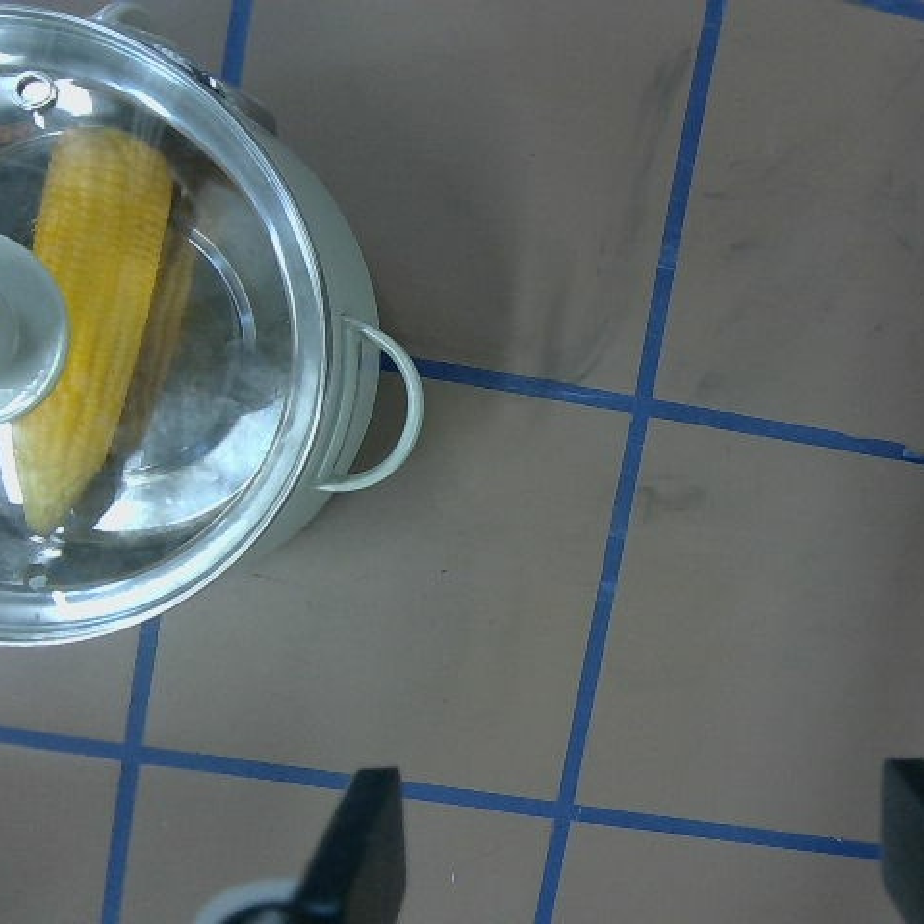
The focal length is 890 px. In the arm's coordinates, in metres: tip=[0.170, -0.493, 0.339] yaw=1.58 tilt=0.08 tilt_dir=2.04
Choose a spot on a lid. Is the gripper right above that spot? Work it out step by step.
Lid: pixel (201, 482)
Going straight down, the gripper lands at: (548, 533)
Gap right in the image ≈ -0.159 m
Gap up in the image ≈ 0.040 m
Image right, in the arm's axes = (cos(yaw), sin(yaw)) = (cos(1.58), sin(1.58)) = (-0.009, 1.000)
Image up, in the arm's axes = (-sin(yaw), cos(yaw)) = (-1.000, -0.009)
Move = gap right × image right + gap up × image up = -0.159 × (-0.009, 1.000) + 0.040 × (-1.000, -0.009) = (-0.039, -0.159) m
New position = tip + move = (0.170, -0.493) + (-0.039, -0.159) = (0.131, -0.652) m
Length of the move = √((-0.039)² + (-0.159)²) = 0.164 m
Lined up (within 0.02 m)? 0.164 ≥ 0.02, so no
